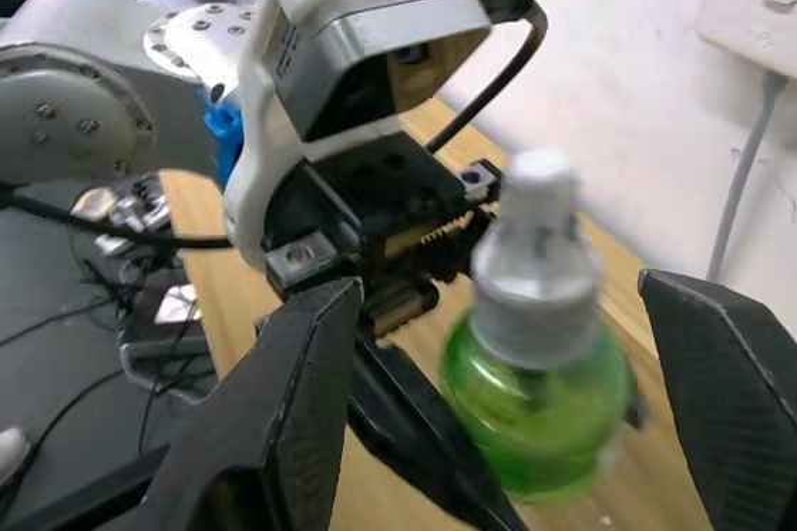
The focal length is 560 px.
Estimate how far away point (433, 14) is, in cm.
11.8
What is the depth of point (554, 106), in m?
0.465
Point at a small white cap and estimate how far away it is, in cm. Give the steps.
Position in the image: (535, 271)
Endpoints: (473, 259), (597, 259)
Size in the image = 597 − 473 = 124 px
Physical size ≈ 2.8 cm
Depth = focal length × physical size / size in the image = 560 × 2.8 / 124 = 12.6 cm
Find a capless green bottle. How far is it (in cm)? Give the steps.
Position in the image: (535, 399)
Endpoints: (493, 224), (567, 498)
Size in the image = √((567 − 493)² + (498 − 224)²) = 284 px
Physical size ≈ 7.0 cm
Depth = focal length × physical size / size in the image = 560 × 7.0 / 284 = 13.8 cm
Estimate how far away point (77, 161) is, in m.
0.204
